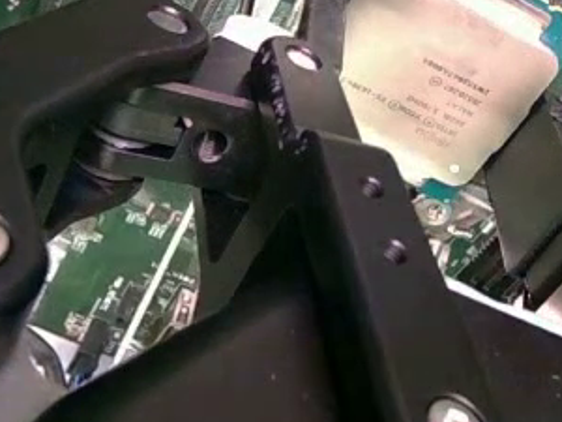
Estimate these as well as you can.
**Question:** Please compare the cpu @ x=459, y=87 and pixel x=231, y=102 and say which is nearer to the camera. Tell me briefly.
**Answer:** The nearer to the camera, of the cpu @ x=459, y=87 and pixel x=231, y=102, is pixel x=231, y=102.

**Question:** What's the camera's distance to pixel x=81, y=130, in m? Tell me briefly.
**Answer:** Pixel x=81, y=130 sits 0.094m from the camera.

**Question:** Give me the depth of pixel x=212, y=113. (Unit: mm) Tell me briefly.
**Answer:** Seen from the camera, pixel x=212, y=113 lies at a depth of 103mm.

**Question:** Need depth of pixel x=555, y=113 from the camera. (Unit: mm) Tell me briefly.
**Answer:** Pixel x=555, y=113 has a depth from the camera of 137mm.

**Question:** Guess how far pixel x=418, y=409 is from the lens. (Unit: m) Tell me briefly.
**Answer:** From the lens, pixel x=418, y=409 is about 0.062m away.

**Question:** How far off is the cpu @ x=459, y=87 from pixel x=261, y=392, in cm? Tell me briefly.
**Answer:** Pixel x=261, y=392 and the cpu @ x=459, y=87 are 9.2cm apart.

